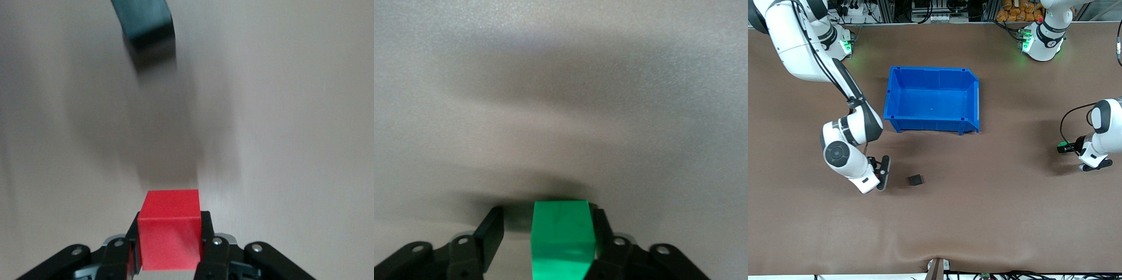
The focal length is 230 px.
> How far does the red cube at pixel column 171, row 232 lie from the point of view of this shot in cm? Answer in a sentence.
The range from the camera to the red cube at pixel column 171, row 232 is 11.7 centimetres.
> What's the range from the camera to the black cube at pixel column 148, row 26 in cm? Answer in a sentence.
The black cube at pixel column 148, row 26 appears at a camera distance of 14.6 centimetres.
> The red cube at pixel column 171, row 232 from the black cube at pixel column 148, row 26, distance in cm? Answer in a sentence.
The estimated distance from the black cube at pixel column 148, row 26 to the red cube at pixel column 171, row 232 is 12.7 centimetres.
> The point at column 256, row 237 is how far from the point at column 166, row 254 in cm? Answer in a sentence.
A string stretched from the point at column 166, row 254 to the point at column 256, row 237 would measure 11.2 centimetres.
